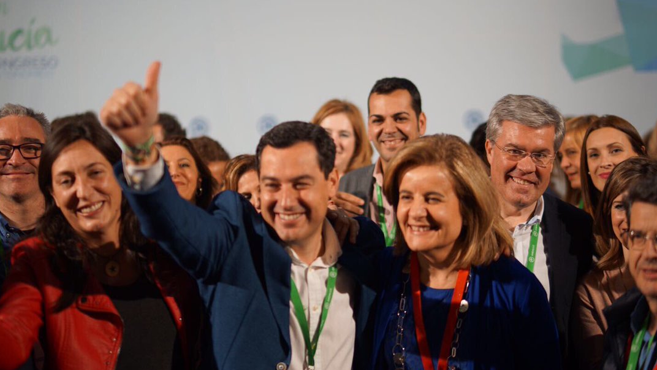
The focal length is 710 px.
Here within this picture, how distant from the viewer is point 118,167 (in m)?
2.16

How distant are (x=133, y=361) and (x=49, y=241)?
1.60ft

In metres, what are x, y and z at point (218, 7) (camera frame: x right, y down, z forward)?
(-0.99, -1.60, 6.44)

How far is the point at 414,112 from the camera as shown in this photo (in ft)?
14.8

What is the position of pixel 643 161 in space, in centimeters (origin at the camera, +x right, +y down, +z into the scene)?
(130, -10, 296)

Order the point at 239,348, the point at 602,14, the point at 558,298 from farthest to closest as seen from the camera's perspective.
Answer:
the point at 602,14, the point at 558,298, the point at 239,348

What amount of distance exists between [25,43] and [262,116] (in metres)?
2.40

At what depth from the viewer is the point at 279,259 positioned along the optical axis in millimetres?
2461

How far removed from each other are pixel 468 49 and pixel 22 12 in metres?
4.13

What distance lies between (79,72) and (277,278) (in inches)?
191

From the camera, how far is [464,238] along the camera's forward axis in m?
2.56

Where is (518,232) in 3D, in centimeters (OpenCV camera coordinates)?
(87, 22, 327)

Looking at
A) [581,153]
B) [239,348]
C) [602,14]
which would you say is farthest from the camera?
[602,14]

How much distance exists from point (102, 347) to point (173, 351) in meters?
0.24

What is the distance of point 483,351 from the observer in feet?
7.98

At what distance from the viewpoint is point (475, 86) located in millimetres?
6115

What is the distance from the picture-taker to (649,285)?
216cm

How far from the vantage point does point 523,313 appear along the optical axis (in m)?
2.47

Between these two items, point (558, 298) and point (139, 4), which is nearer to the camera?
point (558, 298)

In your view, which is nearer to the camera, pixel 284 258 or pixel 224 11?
pixel 284 258

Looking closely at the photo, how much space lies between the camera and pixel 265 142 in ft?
8.34

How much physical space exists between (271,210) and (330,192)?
28 cm
